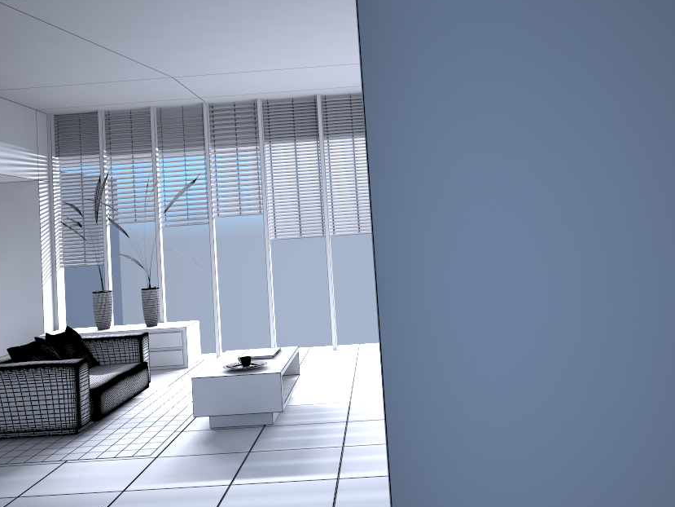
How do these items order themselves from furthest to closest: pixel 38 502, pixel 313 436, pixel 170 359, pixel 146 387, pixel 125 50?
pixel 170 359 > pixel 146 387 > pixel 125 50 > pixel 313 436 > pixel 38 502

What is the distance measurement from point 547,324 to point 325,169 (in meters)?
6.40

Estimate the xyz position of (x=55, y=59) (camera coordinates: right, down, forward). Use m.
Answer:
(-2.48, -1.71, 6.24)

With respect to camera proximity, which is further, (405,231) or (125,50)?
(125,50)

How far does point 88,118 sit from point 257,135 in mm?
2106

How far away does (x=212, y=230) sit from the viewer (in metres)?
8.63

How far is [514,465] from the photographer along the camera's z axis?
7.68ft

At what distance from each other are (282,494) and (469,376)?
1965 mm

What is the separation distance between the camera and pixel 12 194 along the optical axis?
8.48 m

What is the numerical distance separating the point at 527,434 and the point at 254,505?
1.94m

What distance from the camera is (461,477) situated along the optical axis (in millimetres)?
2353

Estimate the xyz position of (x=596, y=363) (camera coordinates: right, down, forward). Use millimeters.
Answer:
(827, 350, 2318)

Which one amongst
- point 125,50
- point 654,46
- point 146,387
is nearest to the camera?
point 654,46

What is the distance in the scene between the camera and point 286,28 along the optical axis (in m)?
5.75

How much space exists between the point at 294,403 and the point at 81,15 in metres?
3.43

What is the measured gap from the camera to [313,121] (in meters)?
8.64

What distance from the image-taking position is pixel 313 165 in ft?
28.5

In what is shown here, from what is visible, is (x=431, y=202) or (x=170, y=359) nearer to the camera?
(x=431, y=202)

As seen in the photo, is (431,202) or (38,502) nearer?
(431,202)

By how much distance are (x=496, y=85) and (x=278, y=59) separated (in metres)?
4.73

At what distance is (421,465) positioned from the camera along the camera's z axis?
2.36 m

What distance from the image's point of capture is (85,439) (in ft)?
17.6

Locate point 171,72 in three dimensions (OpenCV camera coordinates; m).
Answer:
(-1.64, -1.79, 6.98)
